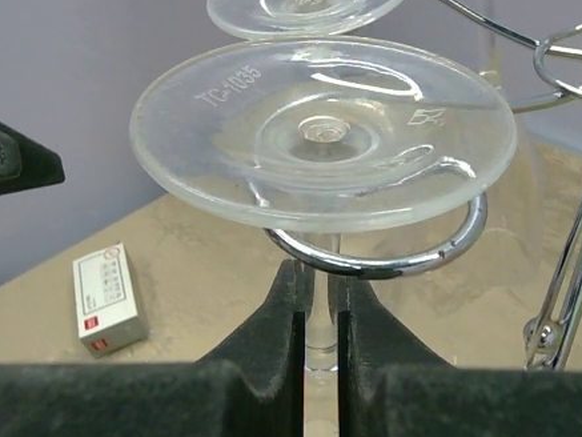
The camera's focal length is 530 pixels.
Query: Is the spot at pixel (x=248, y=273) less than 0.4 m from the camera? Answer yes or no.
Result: No
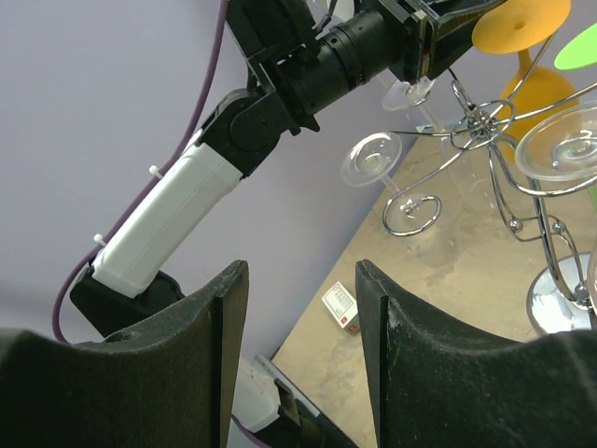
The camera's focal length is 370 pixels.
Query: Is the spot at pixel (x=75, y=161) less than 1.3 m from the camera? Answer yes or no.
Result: Yes
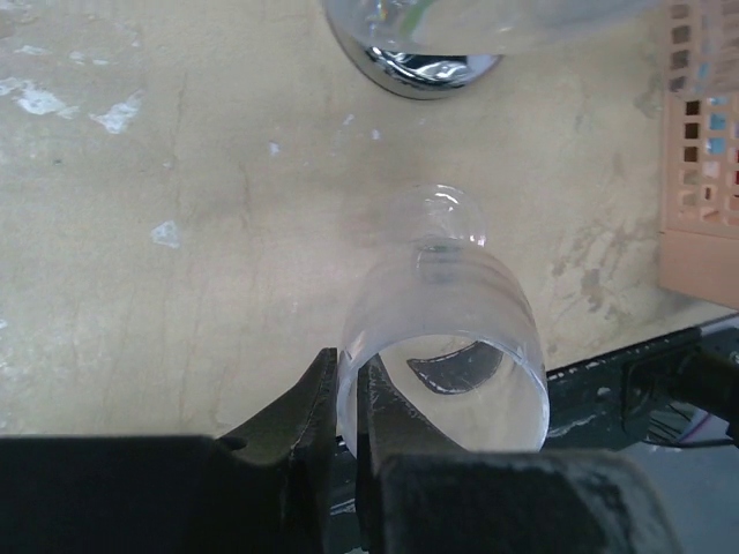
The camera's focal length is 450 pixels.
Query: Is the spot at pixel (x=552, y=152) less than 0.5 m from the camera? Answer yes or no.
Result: Yes
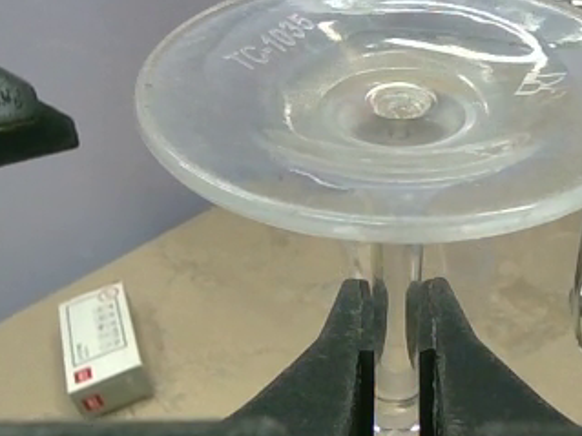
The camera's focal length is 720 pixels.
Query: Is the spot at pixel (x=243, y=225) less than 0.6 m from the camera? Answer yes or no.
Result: No
